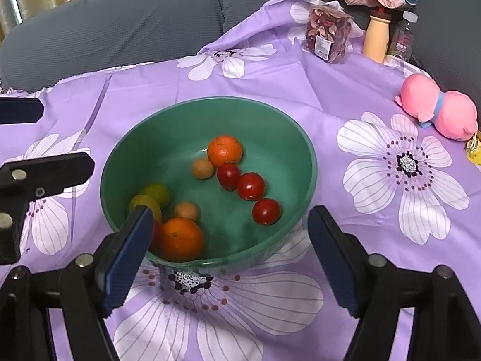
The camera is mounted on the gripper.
- Which way does the green bowl located at (x=160, y=150) need to move relative to the camera to reach the purple cloth located at (x=263, y=338), farther or closer?
(A) closer (B) farther
- (A) closer
- Assuming the green bowl located at (x=160, y=150) stays put, should the round red tomato located at (x=265, y=213) be carried down or up in the picture to reach it?
(A) up (B) down
- (A) up
- If the purple cloth located at (x=263, y=338) is the reference, is the round red tomato located at (x=265, y=213) farther from the camera or closer?
(A) farther (B) closer
- (A) farther
- In terms of the image's left and right, which way does the purple cloth located at (x=263, y=338) go to reach the green bowl located at (x=160, y=150)?
(A) right (B) left
- (B) left
- Suppose the fingers open to 1.2 centimetres. Is the round red tomato located at (x=265, y=213) narrow enough to slip between them?
(A) No (B) Yes
- (A) No
- If the gripper fingers can only open to 1 centimetre, is the small red tomato located at (x=252, y=185) narrow enough to fit between them?
(A) No (B) Yes
- (A) No
